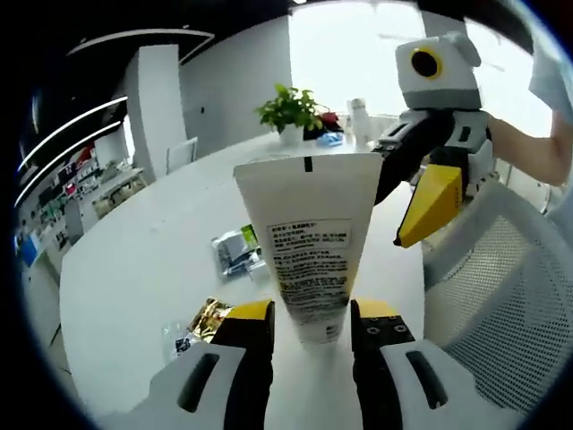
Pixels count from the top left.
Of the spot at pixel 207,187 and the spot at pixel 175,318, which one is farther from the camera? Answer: The spot at pixel 207,187.
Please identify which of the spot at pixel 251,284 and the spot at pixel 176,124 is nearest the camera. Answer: The spot at pixel 251,284.
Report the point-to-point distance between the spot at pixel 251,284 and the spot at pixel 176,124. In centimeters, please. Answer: About 285.7 cm.
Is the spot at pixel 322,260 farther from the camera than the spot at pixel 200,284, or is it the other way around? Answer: The spot at pixel 200,284.
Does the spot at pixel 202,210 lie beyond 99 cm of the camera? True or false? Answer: False.
